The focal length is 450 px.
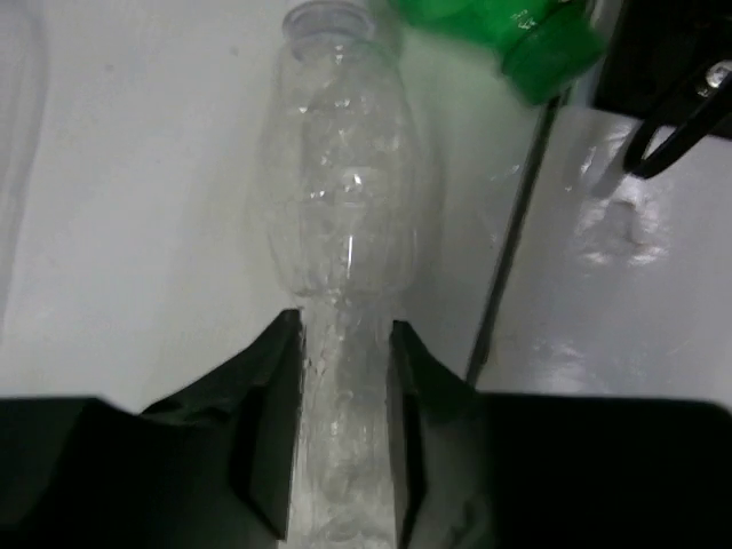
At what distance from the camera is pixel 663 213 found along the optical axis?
0.171 meters

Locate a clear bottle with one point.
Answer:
[342, 195]

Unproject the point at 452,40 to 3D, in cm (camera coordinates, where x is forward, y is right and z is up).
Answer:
(18.8, 3.6, 10.0)

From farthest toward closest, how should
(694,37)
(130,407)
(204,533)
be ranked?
(130,407) > (694,37) > (204,533)

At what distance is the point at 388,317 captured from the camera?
7.30 inches

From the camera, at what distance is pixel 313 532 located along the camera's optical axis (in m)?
0.186

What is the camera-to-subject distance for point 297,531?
188 mm

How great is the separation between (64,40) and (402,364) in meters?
0.230

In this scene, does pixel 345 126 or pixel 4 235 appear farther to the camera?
pixel 4 235

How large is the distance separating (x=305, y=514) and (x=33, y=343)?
14.9 cm

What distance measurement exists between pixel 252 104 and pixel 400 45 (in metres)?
0.070

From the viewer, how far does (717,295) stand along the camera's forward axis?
0.169 m

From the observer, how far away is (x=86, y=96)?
0.210m

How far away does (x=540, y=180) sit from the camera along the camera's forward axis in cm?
17.8

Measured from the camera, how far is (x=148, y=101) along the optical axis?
20.5cm

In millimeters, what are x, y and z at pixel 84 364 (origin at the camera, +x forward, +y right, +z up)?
(204, -129, -39)

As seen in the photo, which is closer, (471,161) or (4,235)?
(471,161)

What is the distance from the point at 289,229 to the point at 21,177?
139mm
